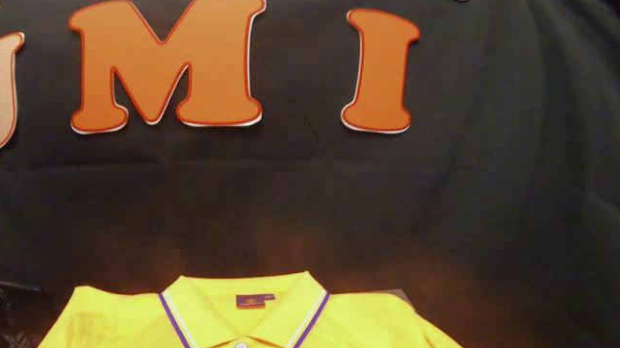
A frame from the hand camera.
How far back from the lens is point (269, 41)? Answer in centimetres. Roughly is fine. 56 centimetres
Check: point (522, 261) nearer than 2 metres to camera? Yes
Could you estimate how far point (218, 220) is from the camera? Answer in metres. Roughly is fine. 0.66 metres
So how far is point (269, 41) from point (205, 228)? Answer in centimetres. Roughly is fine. 47 centimetres
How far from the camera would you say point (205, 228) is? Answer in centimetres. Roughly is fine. 66 centimetres
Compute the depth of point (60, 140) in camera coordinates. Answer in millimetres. 509 millimetres
